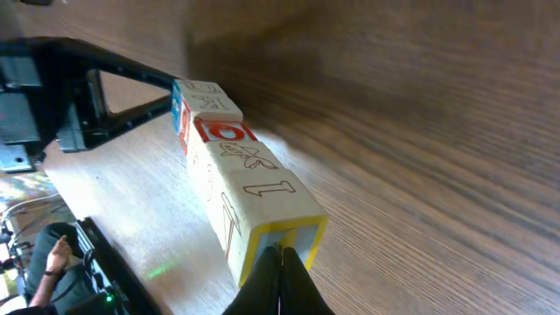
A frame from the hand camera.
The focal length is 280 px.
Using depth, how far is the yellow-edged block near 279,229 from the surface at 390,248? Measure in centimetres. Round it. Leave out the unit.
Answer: 8
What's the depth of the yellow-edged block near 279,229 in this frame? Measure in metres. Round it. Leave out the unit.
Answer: 0.09
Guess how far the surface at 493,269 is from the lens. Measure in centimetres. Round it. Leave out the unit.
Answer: 12
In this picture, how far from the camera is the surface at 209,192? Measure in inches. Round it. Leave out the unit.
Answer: 5
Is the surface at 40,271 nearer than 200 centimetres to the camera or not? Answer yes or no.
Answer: Yes.
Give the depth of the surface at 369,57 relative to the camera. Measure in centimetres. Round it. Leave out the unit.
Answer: 13
